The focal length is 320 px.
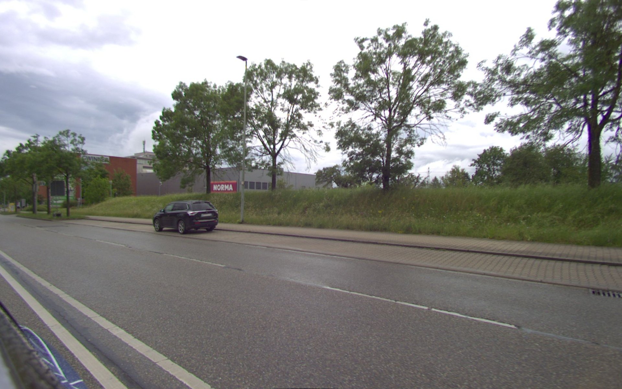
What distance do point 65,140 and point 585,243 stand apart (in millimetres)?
42512

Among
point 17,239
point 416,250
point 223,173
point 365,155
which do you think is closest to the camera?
point 416,250

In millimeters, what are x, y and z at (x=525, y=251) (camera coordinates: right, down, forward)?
(6222, 1584, 9144)

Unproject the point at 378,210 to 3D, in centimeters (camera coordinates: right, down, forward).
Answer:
(393, 89, 1768)

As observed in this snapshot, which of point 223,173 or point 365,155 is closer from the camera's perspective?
point 365,155

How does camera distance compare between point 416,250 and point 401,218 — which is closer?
point 416,250

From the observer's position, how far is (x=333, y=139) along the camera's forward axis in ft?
65.6

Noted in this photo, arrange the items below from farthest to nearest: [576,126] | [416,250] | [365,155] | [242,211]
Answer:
1. [242,211]
2. [365,155]
3. [576,126]
4. [416,250]

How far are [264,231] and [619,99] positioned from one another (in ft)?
52.7

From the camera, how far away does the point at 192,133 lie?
28752mm

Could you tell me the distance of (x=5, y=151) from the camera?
44.8 metres

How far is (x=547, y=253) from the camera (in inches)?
347

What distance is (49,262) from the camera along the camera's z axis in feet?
26.8

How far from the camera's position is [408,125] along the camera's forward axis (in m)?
21.0

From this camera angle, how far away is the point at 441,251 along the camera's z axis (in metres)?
9.85

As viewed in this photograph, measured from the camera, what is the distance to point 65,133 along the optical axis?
34.1 m

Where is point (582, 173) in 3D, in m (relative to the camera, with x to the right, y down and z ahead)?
(66.06, -4.59, 77.12)

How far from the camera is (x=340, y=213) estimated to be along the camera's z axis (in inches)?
758

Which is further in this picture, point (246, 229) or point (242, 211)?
point (242, 211)

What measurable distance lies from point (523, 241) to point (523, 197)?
4.31 meters

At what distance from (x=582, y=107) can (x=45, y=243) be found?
2064 cm

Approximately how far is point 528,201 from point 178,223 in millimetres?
16687

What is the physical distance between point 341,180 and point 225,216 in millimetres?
39288
